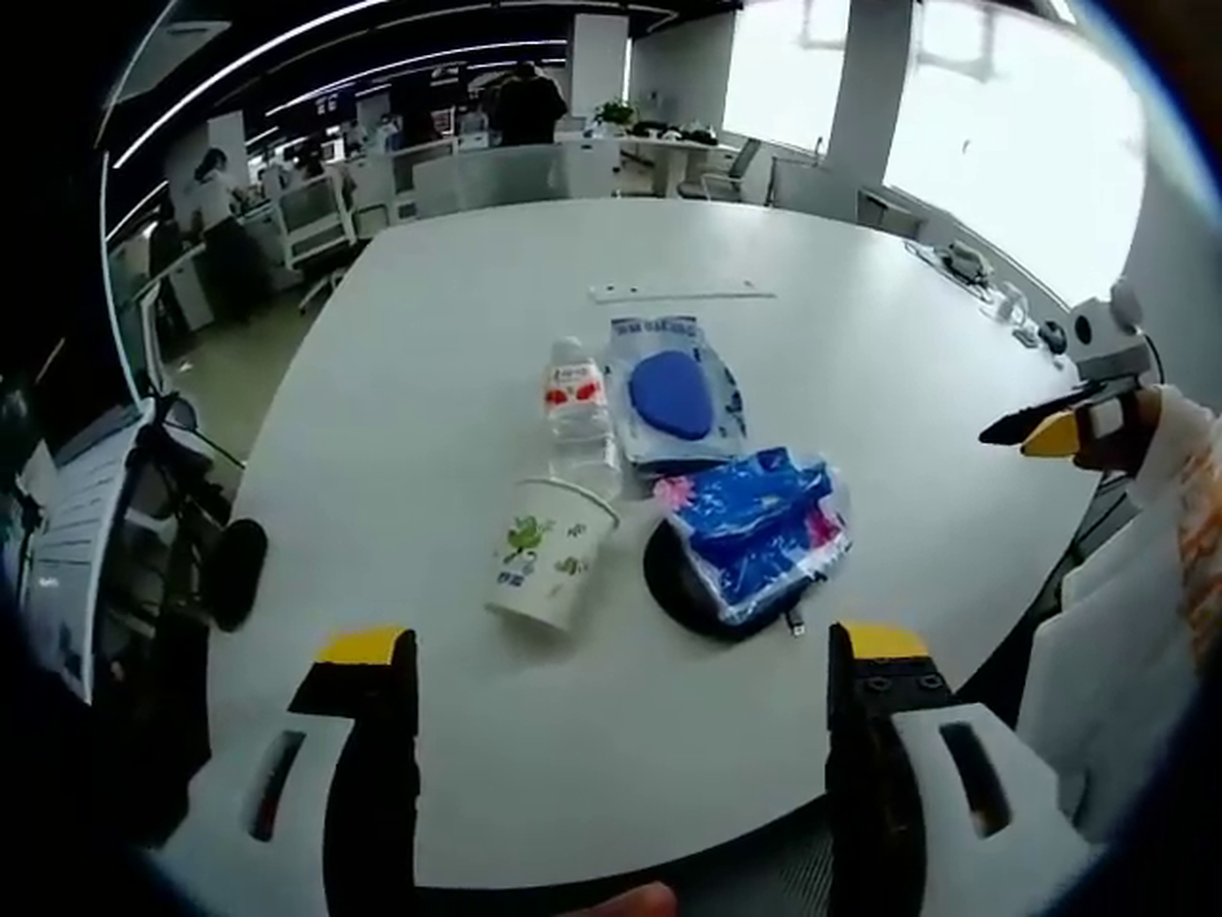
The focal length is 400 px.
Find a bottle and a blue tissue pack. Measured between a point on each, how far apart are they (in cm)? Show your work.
Bottle: pixel (583, 453), depth ~ 29.4 cm
Blue tissue pack: pixel (676, 402), depth ~ 37.2 cm
Offset across the image ~ 9.2 cm
Depth offset = 37.2 - 29.4 = 7.8 cm
Total distance = sqrt(offset across the image**2 + depth offset**2) = sqrt(9.2**2 + 7.8**2) = 12.1 cm
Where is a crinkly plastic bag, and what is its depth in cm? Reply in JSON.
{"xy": [760, 520], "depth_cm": 25.2}
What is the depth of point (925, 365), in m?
0.502
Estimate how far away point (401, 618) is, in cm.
23.4
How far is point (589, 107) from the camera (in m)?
3.806
